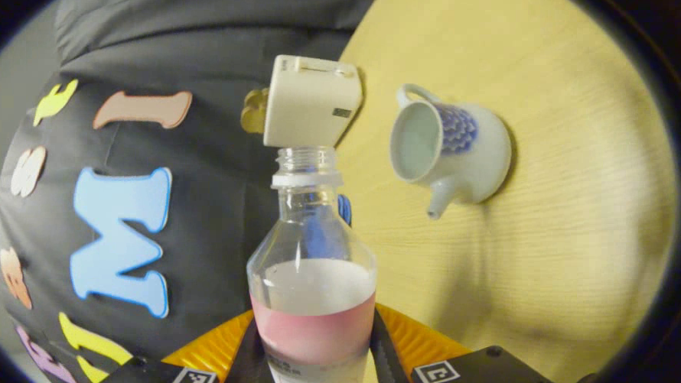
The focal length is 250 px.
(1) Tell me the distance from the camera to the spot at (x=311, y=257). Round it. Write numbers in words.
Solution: Nine centimetres.
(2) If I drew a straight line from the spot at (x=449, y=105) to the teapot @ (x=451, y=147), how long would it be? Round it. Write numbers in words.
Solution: Four centimetres.
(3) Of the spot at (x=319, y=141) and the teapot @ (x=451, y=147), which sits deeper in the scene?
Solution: The spot at (x=319, y=141).
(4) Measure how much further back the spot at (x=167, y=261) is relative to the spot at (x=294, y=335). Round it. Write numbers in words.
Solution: Thirty-three centimetres.
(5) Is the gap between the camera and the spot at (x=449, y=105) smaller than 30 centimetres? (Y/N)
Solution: Y.
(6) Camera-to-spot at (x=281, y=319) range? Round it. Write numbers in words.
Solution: Nine centimetres.
